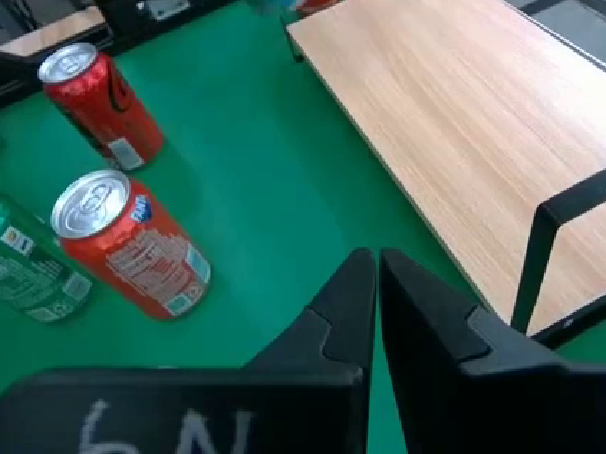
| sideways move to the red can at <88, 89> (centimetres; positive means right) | -23.1 |
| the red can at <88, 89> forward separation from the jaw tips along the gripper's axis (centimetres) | 31.7 |
